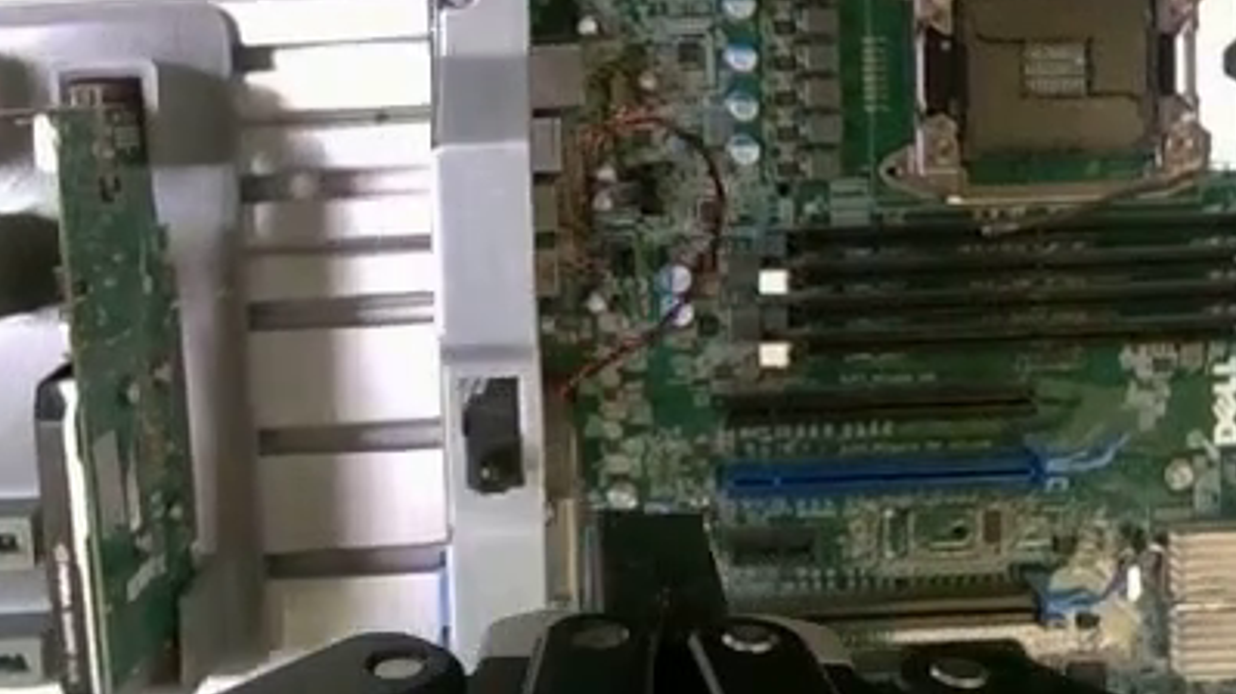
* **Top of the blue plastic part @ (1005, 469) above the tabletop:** 3 cm
